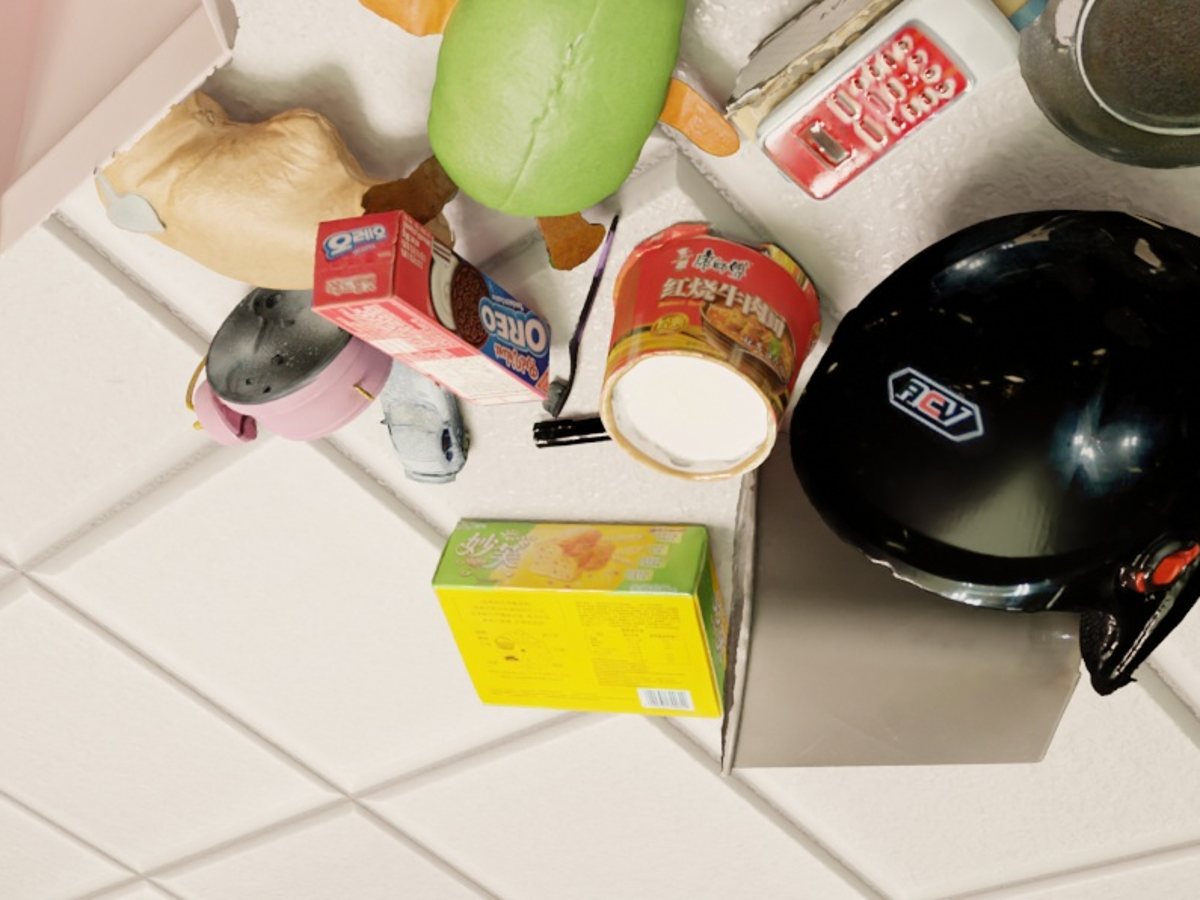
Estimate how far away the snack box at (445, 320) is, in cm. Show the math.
Edge pixels: (316, 236), (548, 376)
True size ≈ 16.6 cm
Apparent size = √((548 - 316)² + (376 - 236)²) = 271 px
Focal length ≈ 1390 px
Depth = focal length × true size / apparent size = 1390 × 16.6 / 271 = 85.1 cm
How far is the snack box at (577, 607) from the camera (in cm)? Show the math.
Edge pixels: (437, 597), (719, 605)
True size ≈ 22.2 cm
Apparent size = √((719 - 437)² + (605 - 597)²) = 282 px
Depth = focal length × true size / apparent size = 1390 × 22.2 / 282 = 109.4 cm
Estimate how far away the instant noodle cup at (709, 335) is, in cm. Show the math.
Edge pixels: (706, 224), (706, 479)
True size ≈ 15.9 cm
Apparent size = 479 - 224 = 255 px
Depth = focal length × true size / apparent size = 1390 × 15.9 / 255 = 86.7 cm
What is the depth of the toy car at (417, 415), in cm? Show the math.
Edge pixels: (405, 364), (431, 483)
True size ≈ 8.7 cm
Apparent size = √((431 - 405)² + (483 - 364)²) = 122 px
Depth = focal length × true size / apparent size = 1390 × 8.7 / 122 = 99.1 cm
